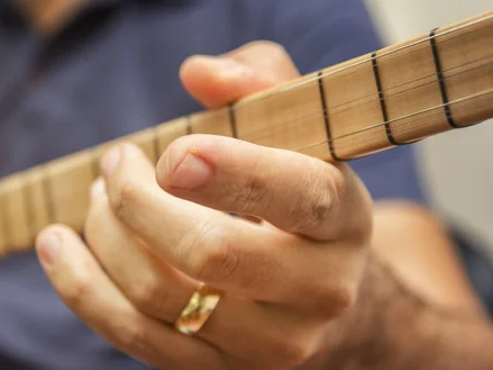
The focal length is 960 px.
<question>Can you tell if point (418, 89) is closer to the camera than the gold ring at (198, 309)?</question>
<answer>Yes.</answer>
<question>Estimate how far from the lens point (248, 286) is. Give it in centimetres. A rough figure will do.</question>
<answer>I'd estimate 32 cm.</answer>
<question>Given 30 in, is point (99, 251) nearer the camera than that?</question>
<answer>Yes.</answer>
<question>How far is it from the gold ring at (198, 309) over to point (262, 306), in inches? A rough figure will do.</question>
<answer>Looks like 1 in.</answer>
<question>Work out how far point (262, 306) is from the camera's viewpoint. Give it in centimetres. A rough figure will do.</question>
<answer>Its depth is about 34 cm.</answer>
